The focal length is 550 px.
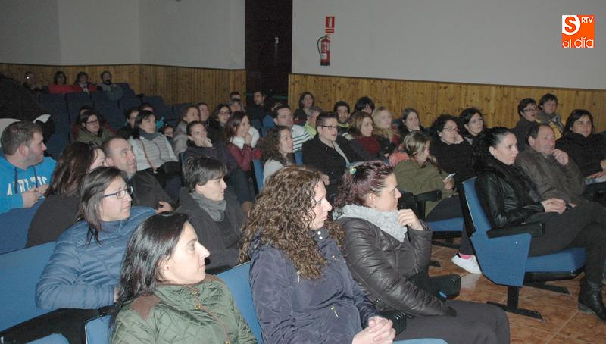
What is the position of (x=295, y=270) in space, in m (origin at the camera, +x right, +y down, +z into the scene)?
(-0.03, 0.37, 2.09)

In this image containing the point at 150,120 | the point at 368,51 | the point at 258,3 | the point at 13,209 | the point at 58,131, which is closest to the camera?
the point at 13,209

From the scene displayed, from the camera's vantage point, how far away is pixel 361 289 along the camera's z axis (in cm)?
250

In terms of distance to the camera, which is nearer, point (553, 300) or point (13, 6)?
point (553, 300)

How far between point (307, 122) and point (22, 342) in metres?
5.44

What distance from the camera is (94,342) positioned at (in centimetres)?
170

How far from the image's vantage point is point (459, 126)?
242 inches

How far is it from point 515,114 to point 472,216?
5802 millimetres

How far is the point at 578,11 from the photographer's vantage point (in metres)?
8.11

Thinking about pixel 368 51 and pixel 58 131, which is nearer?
pixel 58 131

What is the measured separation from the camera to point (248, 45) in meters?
13.1

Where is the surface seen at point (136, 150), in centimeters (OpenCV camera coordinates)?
(-176, -23, 584)

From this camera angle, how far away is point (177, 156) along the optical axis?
643 cm

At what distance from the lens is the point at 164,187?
518cm

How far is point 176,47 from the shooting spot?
14109 mm

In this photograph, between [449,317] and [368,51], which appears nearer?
[449,317]

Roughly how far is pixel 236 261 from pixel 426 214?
2128 mm

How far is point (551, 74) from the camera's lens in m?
8.51

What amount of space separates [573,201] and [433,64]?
5488mm

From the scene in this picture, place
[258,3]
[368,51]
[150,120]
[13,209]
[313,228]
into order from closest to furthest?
[313,228] < [13,209] < [150,120] < [368,51] < [258,3]

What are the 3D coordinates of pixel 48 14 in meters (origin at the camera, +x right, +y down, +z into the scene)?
(-6.10, -3.77, 13.23)

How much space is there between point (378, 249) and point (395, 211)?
9.9 inches

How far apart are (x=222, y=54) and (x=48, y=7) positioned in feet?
14.2
